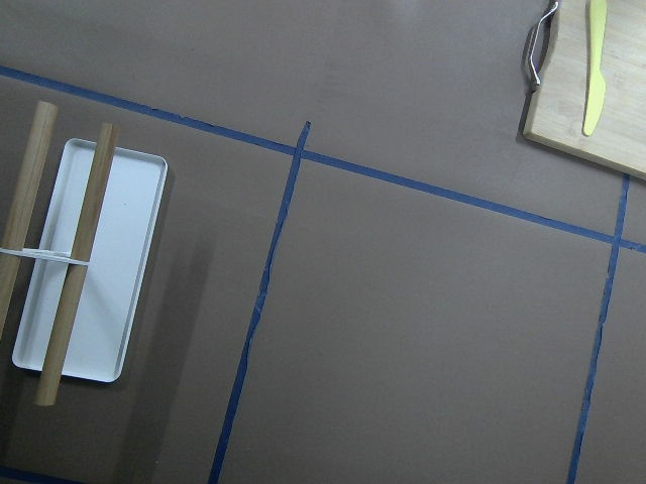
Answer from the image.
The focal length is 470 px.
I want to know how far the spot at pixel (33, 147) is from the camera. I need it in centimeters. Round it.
About 37 cm.
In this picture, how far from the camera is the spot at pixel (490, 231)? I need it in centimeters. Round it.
Its depth is about 55 cm.
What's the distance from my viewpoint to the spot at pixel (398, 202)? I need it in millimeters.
The spot at pixel (398, 202) sits about 540 mm away.
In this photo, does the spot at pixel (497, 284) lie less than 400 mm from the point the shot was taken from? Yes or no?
no
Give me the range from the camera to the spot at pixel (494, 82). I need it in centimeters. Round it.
The spot at pixel (494, 82) sits about 57 cm away.
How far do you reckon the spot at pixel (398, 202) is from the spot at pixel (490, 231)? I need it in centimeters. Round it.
My estimate is 11 cm.
